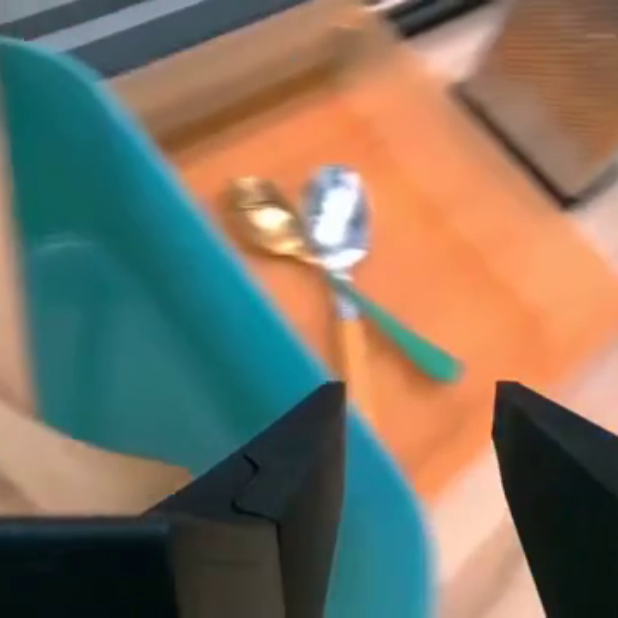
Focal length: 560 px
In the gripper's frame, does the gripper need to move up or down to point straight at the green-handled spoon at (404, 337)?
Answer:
down
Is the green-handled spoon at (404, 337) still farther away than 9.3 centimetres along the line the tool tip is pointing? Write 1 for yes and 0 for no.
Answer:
1
